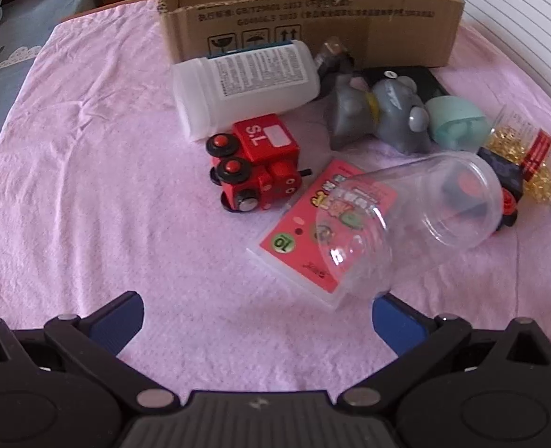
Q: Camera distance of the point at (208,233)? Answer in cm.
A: 19.4 centimetres.
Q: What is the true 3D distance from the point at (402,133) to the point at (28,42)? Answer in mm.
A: 734 millimetres.
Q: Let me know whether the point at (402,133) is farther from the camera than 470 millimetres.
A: Nope.
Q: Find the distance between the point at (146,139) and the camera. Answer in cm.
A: 23.5 centimetres.
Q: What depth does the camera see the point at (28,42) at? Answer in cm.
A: 51.8 centimetres.
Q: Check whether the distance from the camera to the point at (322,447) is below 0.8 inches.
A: Nope.
